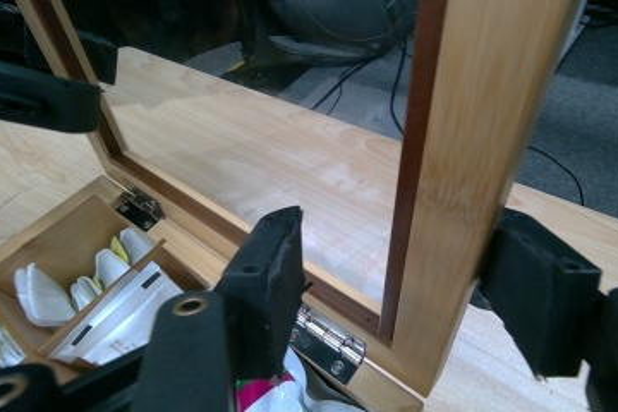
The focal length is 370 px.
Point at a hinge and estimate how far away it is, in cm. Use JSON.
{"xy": [321, 339], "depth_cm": 15.4}
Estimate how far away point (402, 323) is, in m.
0.120
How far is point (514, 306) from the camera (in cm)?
8.0
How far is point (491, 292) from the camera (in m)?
0.089
